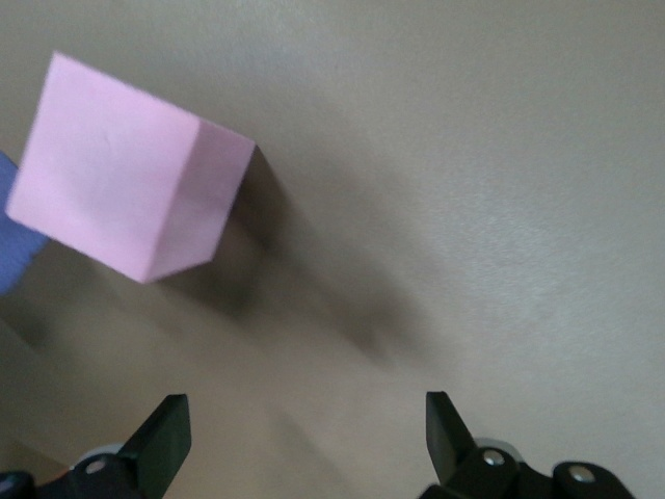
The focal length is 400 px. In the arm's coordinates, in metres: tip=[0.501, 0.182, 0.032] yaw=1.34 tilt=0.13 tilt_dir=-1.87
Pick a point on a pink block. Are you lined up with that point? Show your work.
Pink block: at (128, 179)
Going straight down, the gripper lands at: (322, 361)
Gap right in the image ~ -0.059 m
Gap up in the image ~ 0.088 m
Image right, in the arm's axes = (cos(yaw), sin(yaw)) = (cos(1.34), sin(1.34)) = (0.229, 0.973)
Image up, in the arm's axes = (-sin(yaw), cos(yaw)) = (-0.973, 0.229)
Move = gap right * image right + gap up * image up = -0.059 * (0.229, 0.973) + 0.088 * (-0.973, 0.229) = (-0.099, -0.037) m
Target = tip + move = (0.501, 0.182) + (-0.099, -0.037) = (0.402, 0.145) m
Length of the move = sqrt((-0.099)**2 + (-0.037)**2) = 0.106 m
Lined up (within 0.02 m)? 0.106 >= 0.02, so no
